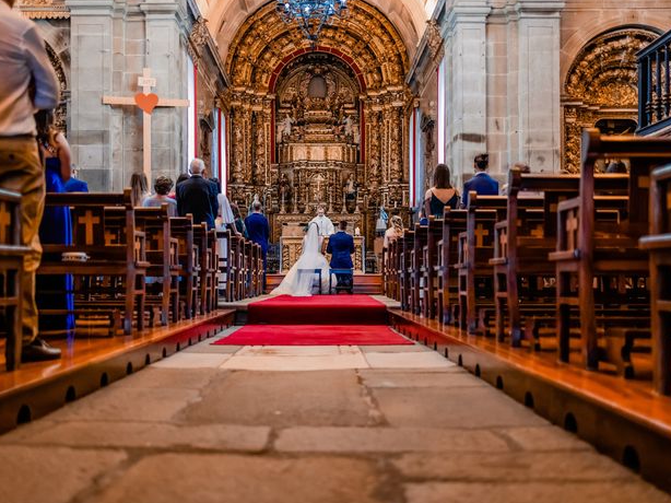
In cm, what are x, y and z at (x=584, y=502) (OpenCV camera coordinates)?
(61, 61, 196)

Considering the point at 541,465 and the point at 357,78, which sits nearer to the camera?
the point at 541,465

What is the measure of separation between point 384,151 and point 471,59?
25.9 feet

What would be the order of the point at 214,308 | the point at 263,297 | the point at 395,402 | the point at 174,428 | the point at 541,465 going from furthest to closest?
the point at 263,297 > the point at 214,308 > the point at 395,402 > the point at 174,428 > the point at 541,465

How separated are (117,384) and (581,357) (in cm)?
225

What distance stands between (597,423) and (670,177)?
2.85 feet

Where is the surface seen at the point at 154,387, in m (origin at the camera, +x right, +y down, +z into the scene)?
(-0.88, 0.66, 3.88)

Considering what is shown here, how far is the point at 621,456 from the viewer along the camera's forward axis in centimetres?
233

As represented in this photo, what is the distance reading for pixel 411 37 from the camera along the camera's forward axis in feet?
67.6

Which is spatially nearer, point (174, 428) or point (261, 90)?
point (174, 428)

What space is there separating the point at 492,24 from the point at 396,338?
860 centimetres

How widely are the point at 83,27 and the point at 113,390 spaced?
11.1 metres

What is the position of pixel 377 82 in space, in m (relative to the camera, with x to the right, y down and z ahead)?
(1.15, -4.62, 21.92)

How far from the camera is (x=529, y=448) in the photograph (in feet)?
8.33

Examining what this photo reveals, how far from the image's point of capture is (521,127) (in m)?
13.7

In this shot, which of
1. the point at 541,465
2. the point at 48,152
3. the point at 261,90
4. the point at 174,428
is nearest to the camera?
the point at 541,465

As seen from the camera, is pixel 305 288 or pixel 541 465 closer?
pixel 541 465

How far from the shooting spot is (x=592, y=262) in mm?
3495

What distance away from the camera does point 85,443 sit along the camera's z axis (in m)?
2.58

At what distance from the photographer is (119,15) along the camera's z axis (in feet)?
44.9

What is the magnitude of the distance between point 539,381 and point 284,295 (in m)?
10.3

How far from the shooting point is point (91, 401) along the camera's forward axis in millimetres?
3422

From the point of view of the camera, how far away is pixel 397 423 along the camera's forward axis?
9.67 ft
